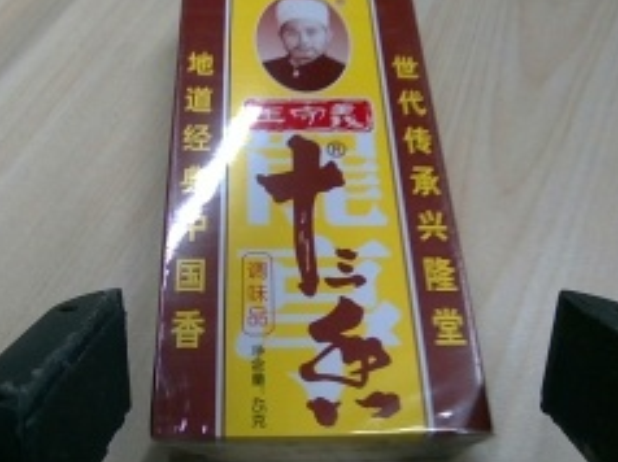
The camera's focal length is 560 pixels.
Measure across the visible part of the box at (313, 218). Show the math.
Actual span: about 5.5 cm
Edge pixels: (167, 218), (453, 218)
Apparent span = 453 - 167 = 286 px
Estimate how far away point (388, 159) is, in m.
0.114
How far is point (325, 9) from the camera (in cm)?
13.3
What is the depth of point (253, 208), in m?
0.108
